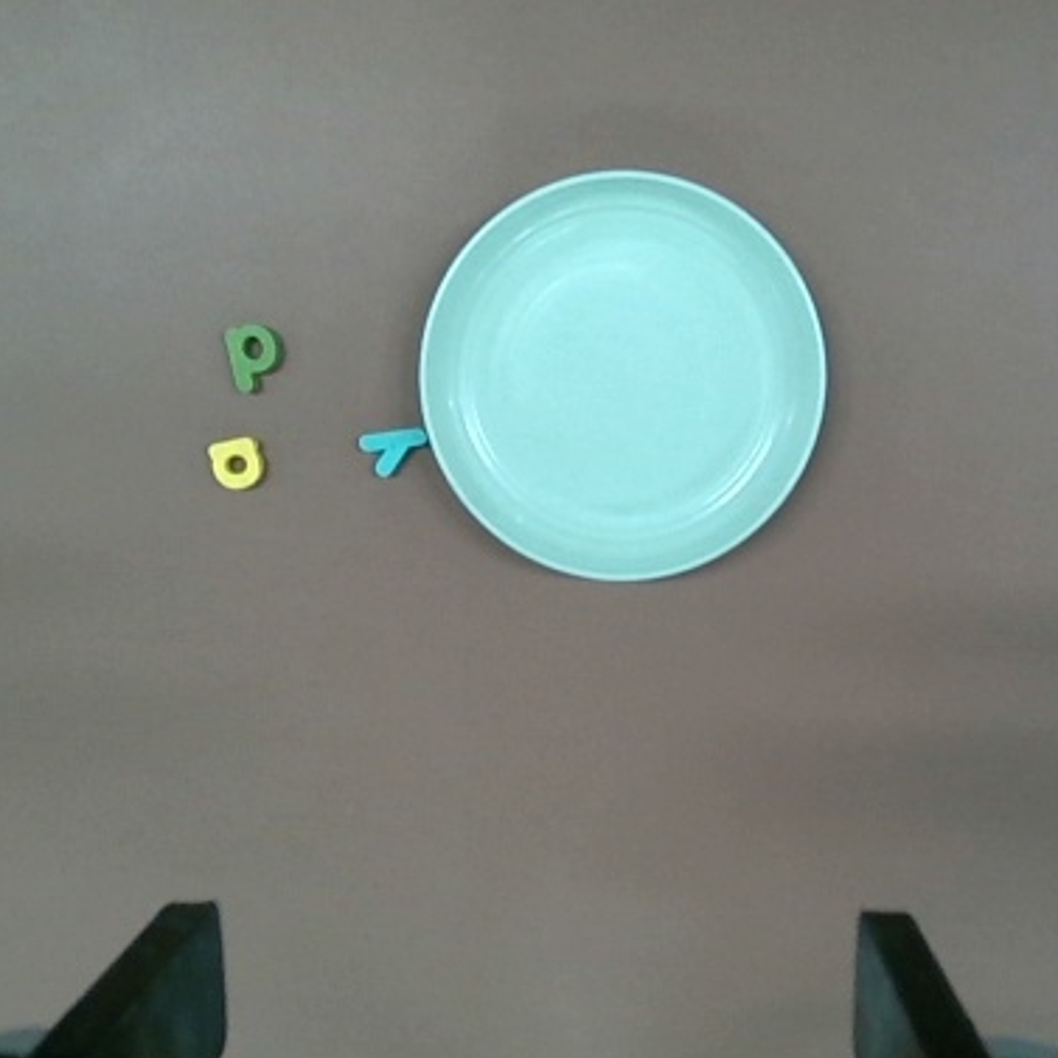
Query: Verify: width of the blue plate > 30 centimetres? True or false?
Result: False
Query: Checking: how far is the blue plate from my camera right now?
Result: Approx. 54.7 centimetres
